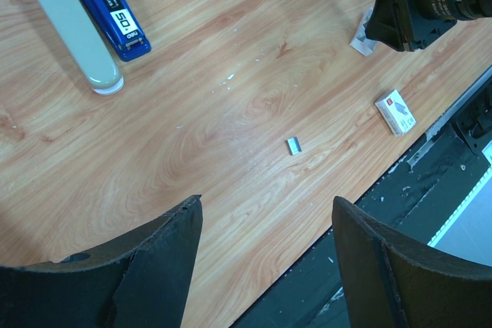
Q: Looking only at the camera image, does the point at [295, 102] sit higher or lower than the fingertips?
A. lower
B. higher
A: B
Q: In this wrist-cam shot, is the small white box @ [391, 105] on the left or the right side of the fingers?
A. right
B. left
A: A
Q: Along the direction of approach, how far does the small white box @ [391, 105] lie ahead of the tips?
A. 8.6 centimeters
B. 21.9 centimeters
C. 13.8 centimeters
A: B
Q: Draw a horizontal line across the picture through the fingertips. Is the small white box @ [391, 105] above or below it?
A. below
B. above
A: B
